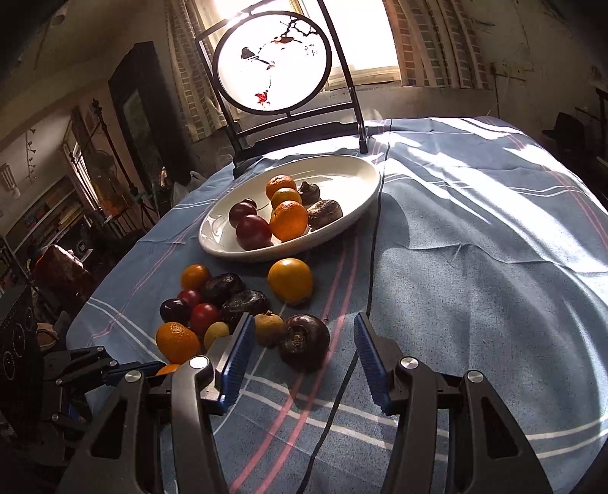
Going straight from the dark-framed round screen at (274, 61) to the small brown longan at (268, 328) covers 58.8 centimetres.
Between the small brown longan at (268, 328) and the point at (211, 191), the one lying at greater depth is the point at (211, 191).
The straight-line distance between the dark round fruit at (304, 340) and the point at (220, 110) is 139.0 centimetres.
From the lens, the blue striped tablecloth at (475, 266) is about 15.5 centimetres away.
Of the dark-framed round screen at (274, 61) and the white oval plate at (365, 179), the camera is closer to the white oval plate.
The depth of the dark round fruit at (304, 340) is 13.9 centimetres.
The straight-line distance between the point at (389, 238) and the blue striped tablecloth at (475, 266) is 8.9 centimetres.
